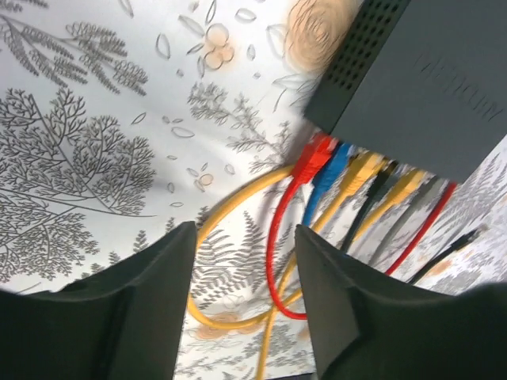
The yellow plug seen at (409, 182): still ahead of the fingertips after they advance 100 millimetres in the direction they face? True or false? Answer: false
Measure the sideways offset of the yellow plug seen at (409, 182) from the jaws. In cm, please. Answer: 11.8 centimetres to the right
